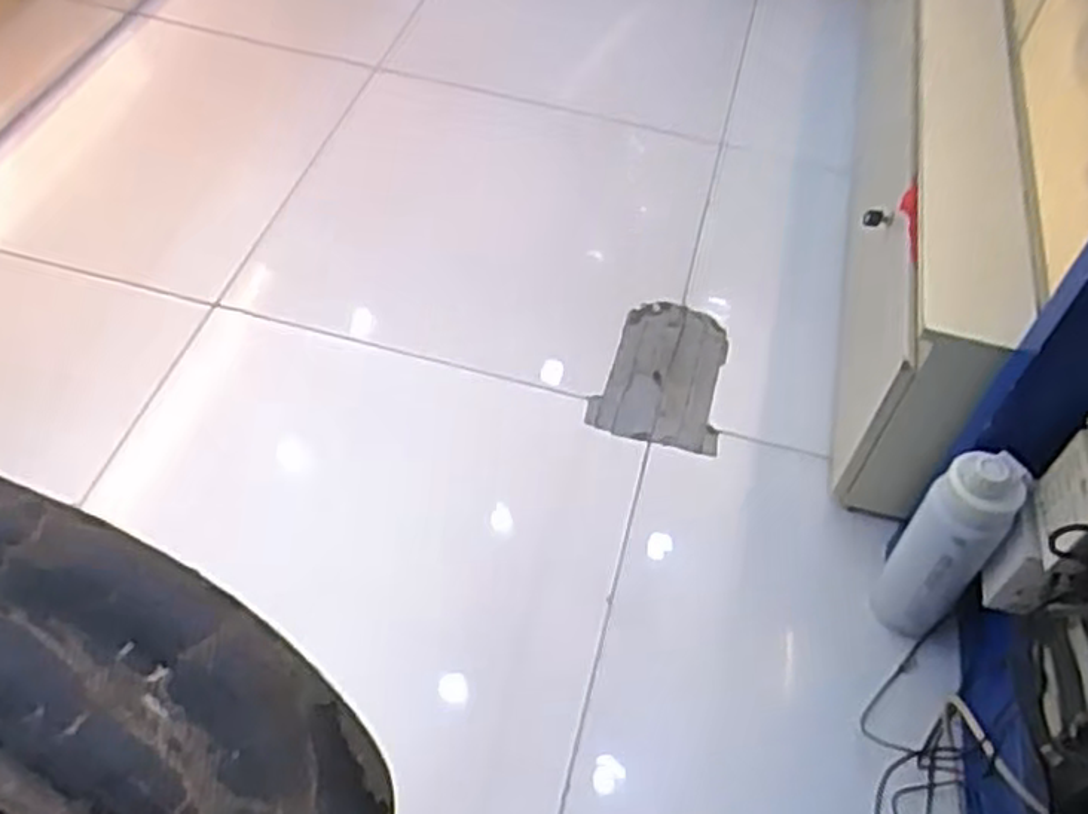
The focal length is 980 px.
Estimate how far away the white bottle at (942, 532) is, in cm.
100.7
